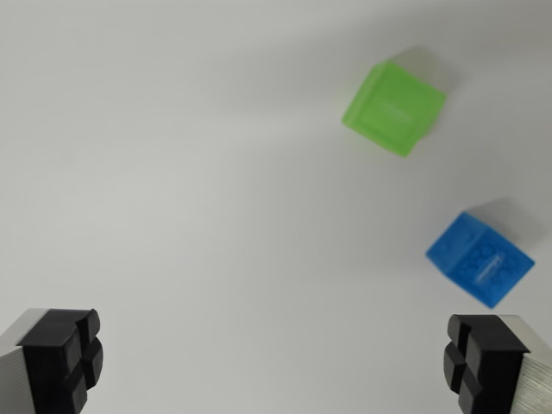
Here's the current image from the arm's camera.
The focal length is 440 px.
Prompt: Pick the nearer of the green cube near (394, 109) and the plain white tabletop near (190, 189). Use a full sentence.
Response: Of the plain white tabletop near (190, 189) and the green cube near (394, 109), the one nearer the lens is the green cube.

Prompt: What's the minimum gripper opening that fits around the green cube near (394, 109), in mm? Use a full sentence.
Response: Width-wise, the green cube near (394, 109) comes in at 68 millimetres.

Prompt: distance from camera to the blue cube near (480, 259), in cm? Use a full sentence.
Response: From the lens, the blue cube near (480, 259) is about 36.6 centimetres away.

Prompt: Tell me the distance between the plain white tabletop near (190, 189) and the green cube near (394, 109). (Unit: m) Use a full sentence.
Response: The Euclidean distance from the plain white tabletop near (190, 189) to the green cube near (394, 109) measures 0.196 metres.

